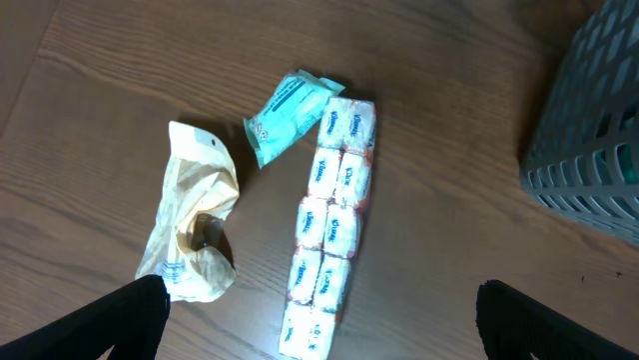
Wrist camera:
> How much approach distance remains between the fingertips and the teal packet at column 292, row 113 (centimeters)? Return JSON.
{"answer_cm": 29.6}
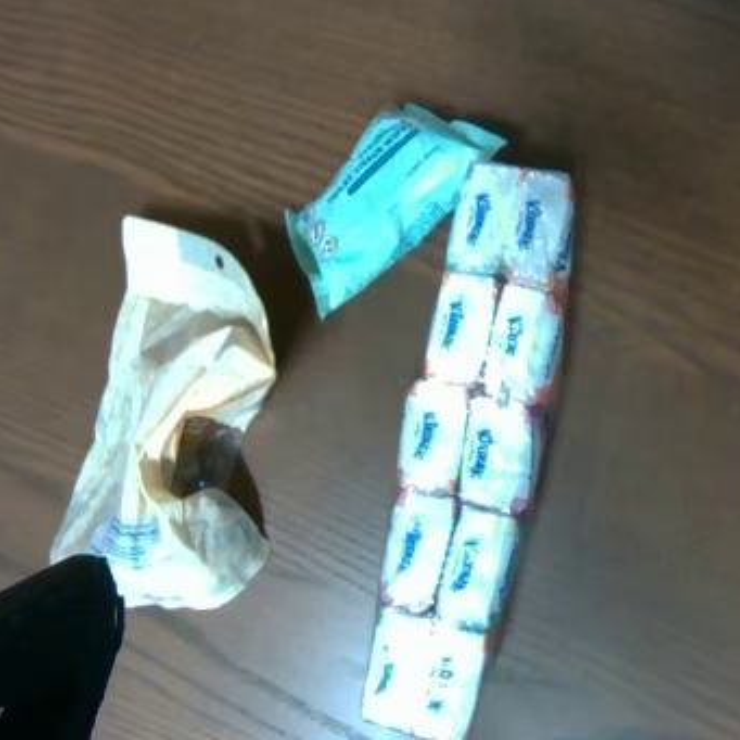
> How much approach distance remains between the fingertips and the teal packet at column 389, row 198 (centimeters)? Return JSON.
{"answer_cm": 29.6}
